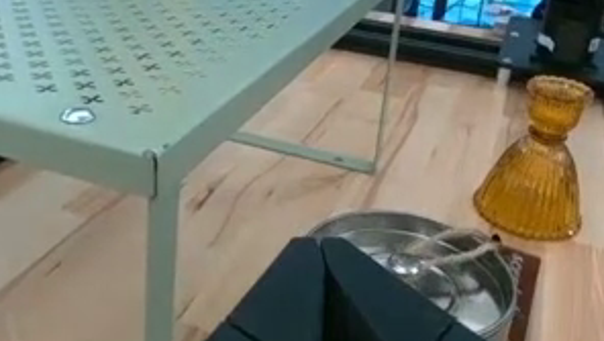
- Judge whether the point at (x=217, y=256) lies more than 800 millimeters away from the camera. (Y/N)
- N
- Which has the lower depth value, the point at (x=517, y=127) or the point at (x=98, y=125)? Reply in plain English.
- It's the point at (x=98, y=125).
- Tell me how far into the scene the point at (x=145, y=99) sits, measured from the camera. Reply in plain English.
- 181 millimeters or so.
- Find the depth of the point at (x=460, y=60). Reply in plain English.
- It's roughly 713 millimeters from the lens.
